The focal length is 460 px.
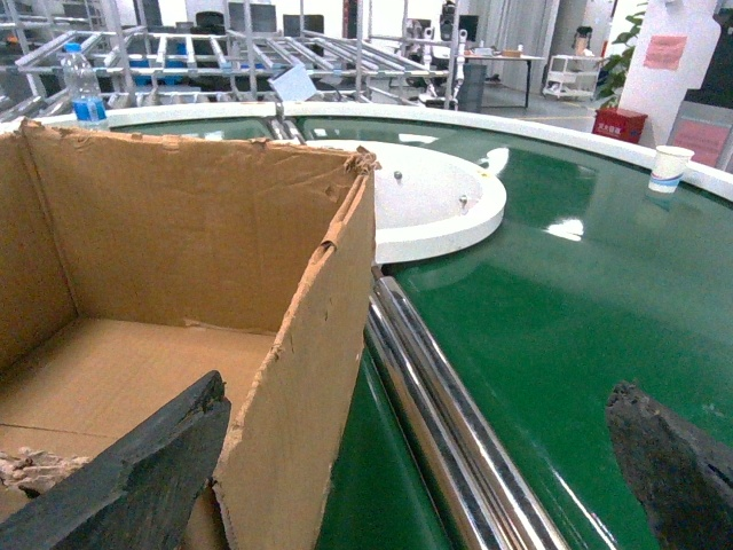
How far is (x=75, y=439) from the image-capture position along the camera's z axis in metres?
0.347

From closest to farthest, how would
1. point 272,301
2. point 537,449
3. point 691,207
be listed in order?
point 537,449, point 272,301, point 691,207

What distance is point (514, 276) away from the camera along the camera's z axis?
640 mm

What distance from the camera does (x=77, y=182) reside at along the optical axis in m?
0.406

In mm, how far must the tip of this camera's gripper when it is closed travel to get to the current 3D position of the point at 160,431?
51

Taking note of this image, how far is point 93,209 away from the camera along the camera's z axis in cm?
41.6

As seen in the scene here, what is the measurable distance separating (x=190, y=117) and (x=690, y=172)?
1310mm

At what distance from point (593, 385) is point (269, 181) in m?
0.366

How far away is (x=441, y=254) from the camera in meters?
0.682

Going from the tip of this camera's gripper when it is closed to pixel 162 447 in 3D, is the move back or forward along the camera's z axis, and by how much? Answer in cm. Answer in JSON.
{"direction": "back", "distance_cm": 2.7}

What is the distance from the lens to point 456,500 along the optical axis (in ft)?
1.093

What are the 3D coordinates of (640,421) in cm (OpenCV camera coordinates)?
(5.1, 2.6, 8.8)

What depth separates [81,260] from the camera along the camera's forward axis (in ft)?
1.465

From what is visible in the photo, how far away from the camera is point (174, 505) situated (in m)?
0.080

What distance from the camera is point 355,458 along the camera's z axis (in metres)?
0.369

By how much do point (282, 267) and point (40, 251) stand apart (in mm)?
226

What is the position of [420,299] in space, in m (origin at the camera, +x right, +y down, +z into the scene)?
(0.058, 0.019, 0.573)

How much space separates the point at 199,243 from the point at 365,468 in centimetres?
24.6

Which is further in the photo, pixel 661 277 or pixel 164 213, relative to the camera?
pixel 661 277

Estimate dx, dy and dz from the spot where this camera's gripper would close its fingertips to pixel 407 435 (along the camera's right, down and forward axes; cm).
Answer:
(1.9, 10.7, 29.1)

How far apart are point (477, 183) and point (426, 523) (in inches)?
26.72

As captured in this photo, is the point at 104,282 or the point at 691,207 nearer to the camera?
the point at 104,282

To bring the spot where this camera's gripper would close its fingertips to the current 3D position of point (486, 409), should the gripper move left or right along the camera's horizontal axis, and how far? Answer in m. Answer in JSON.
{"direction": "right", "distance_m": 0.091}

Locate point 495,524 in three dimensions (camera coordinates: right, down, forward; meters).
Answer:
(0.083, 0.166, 0.315)

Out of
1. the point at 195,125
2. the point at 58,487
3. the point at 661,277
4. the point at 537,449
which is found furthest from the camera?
the point at 195,125

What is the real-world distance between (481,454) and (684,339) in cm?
34.0

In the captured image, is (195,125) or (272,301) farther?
(195,125)
